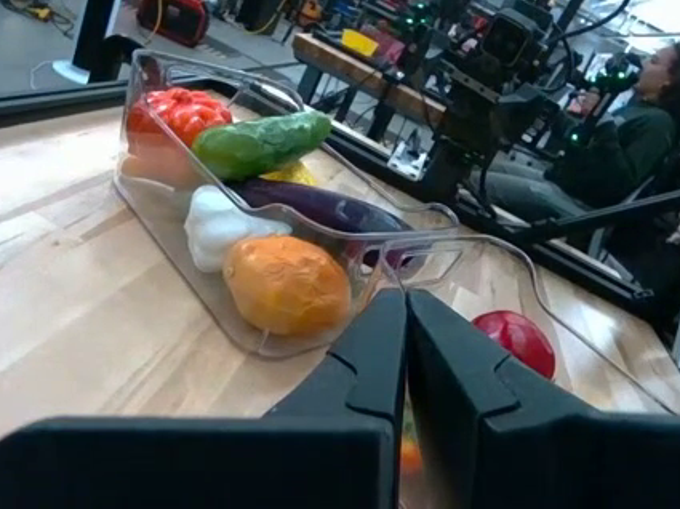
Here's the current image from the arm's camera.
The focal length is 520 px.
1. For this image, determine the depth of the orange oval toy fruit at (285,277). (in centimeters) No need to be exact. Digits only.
32
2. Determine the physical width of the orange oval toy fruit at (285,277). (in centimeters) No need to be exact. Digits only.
8
